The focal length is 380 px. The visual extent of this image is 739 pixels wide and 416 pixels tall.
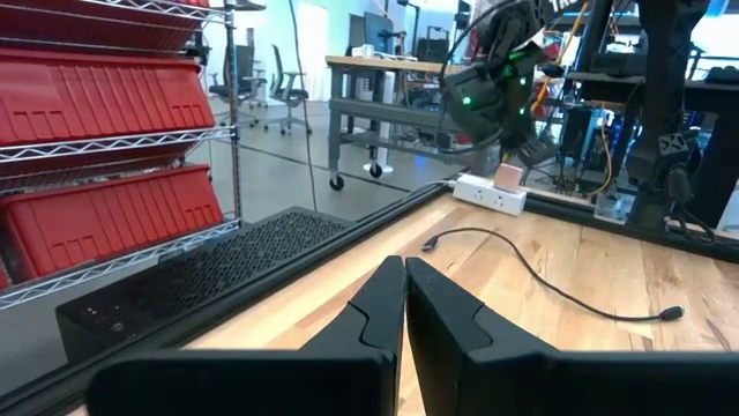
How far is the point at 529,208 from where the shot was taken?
2.406 ft

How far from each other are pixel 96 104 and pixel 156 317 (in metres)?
0.649

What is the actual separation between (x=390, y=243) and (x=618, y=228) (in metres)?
0.421

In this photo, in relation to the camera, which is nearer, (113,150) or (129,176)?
(113,150)

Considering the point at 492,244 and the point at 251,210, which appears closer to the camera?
the point at 492,244

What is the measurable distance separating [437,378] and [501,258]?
495 millimetres

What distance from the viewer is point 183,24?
103.7 cm

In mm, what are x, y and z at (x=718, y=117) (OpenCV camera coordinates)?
(794, -218, 851)

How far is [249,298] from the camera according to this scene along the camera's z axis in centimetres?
38.9

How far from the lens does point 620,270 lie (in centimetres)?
52.8

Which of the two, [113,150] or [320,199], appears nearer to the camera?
[113,150]

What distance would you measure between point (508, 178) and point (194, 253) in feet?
2.111

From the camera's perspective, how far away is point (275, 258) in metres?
0.769

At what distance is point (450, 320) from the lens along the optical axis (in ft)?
0.225

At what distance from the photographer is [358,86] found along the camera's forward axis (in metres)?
2.868

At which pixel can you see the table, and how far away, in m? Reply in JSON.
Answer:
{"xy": [485, 277], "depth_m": 0.486}

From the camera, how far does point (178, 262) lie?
2.386 ft

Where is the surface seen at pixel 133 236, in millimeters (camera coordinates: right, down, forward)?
(-688, 69, 1069)
